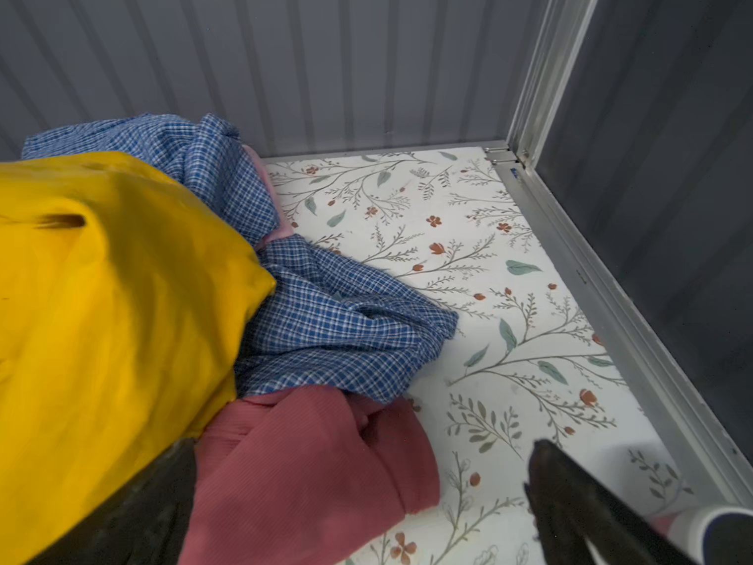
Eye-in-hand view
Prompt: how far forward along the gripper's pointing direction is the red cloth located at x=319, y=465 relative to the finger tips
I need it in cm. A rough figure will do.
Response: 5 centimetres in the pointing direction.

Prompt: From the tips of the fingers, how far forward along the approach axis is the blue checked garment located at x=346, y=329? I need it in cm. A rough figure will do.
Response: 11 centimetres in the pointing direction.

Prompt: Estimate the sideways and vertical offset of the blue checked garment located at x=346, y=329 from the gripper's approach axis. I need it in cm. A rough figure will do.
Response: You'd move 1 centimetre to the left and 4 centimetres down.

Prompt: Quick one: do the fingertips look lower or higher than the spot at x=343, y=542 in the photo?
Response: The fingertips are higher in the photo.

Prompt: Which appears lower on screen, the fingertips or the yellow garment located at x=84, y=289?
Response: The fingertips are lower in the 2D image.

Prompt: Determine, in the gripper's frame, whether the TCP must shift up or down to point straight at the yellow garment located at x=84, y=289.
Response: In the tool frame, pointing straight at the yellow garment located at x=84, y=289 requires the gripper to move up.

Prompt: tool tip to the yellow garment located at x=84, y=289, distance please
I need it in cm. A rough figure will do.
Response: Around 11 centimetres, I'd say.

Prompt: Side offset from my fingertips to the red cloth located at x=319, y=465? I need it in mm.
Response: Close to 22 millimetres to the left.

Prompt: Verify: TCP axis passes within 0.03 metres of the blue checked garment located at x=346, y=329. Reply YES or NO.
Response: NO.

